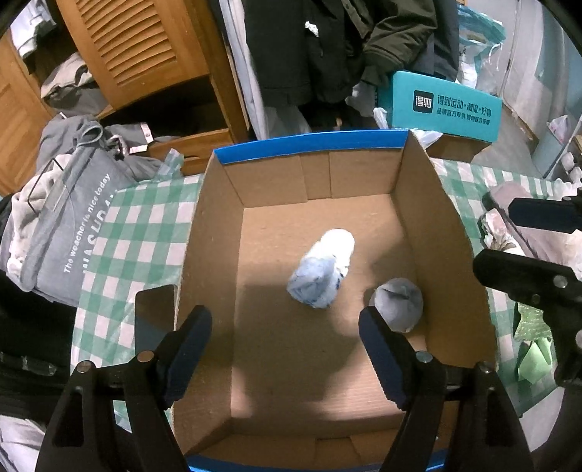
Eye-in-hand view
what is distance between the spot at (190, 255) and the spot at (453, 127)
a: 105.1 cm
b: 60.6 cm
c: 35.0 cm
b

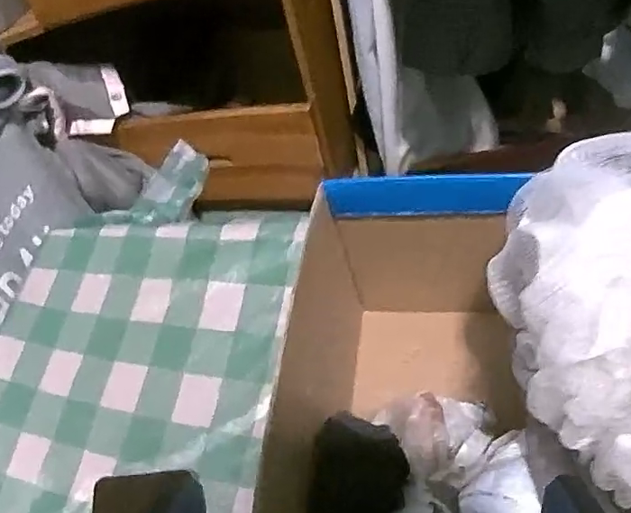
what is distance between the spot at (236, 35) and the spot at (553, 202)
a: 96.4 cm
b: 144.1 cm
a

